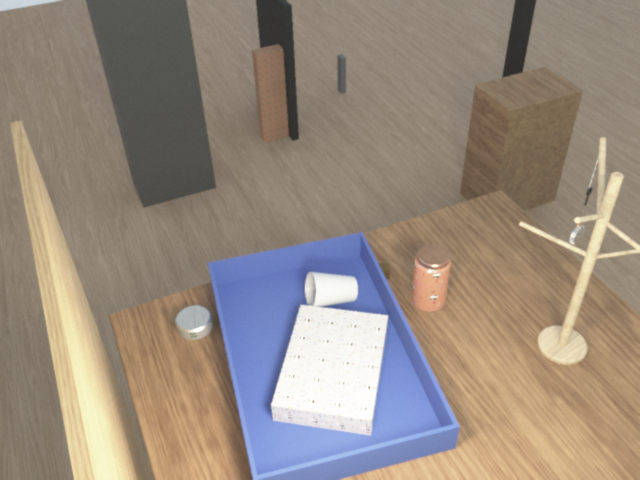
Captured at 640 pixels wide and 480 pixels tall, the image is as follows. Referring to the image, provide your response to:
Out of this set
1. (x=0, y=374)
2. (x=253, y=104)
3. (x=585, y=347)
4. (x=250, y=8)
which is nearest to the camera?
(x=585, y=347)

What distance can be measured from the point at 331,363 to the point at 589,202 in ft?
7.05

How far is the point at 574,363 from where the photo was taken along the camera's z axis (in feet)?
4.79

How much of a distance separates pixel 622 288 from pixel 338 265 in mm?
1525

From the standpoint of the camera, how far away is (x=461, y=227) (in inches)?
71.97

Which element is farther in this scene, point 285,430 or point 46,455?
point 46,455

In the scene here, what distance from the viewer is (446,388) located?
4.675 ft

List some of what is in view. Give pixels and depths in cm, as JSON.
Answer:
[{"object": "can", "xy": [194, 322], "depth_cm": 154.1}, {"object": "jar", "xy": [431, 277], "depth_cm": 151.4}]

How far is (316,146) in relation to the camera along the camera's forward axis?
3.53 meters

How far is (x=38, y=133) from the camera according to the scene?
12.146 feet

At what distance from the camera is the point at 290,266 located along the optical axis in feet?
5.58

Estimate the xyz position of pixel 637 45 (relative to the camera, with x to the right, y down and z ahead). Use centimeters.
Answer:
(207.9, -127.4, 434.0)

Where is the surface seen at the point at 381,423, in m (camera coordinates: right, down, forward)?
(0.126, 0.376, 1.357)

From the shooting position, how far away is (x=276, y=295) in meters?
1.64

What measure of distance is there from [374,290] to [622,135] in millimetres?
2492

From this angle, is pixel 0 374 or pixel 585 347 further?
pixel 0 374

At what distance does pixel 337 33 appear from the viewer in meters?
4.60

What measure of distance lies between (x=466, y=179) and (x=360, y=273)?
155.6 centimetres
